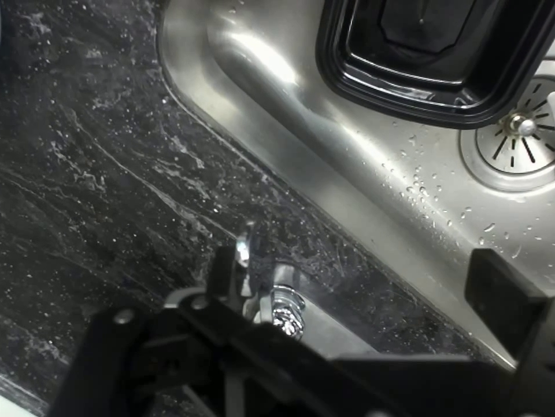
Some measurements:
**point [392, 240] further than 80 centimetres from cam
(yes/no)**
no

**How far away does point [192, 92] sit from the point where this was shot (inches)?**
Estimated at 9.6 inches.

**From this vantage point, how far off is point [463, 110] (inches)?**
It's roughly 12.4 inches from the lens.

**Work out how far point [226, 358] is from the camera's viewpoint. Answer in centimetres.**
About 9.7 centimetres from the camera.

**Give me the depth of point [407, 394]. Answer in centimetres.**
Maybe 8.5 centimetres.

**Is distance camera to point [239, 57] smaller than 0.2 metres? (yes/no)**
no

